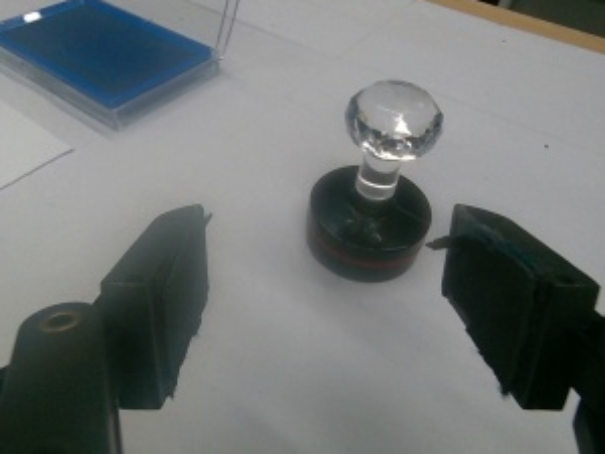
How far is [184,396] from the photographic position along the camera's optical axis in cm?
15.0

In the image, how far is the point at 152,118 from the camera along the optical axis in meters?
0.26

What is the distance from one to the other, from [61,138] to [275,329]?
0.16 m

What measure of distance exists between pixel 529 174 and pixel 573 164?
34mm

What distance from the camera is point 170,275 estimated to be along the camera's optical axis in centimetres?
7.5

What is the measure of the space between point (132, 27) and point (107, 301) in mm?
291

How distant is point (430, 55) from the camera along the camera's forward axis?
0.34 meters

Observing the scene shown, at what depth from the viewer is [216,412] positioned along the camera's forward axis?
0.484 ft

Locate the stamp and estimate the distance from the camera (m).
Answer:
[372,224], 0.180 m

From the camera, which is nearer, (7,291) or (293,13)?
(7,291)

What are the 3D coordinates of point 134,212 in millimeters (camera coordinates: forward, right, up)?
(204, -79, 7)

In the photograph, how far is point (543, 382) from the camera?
0.07 meters

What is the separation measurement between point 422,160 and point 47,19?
27.3 centimetres

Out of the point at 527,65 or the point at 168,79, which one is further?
the point at 527,65

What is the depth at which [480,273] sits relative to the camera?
0.290 feet

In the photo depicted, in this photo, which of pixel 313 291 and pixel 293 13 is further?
pixel 293 13

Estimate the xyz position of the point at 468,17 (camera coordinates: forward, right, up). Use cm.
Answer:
(39.9, 15.1, 19.1)

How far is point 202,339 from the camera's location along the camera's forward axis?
16.5 centimetres
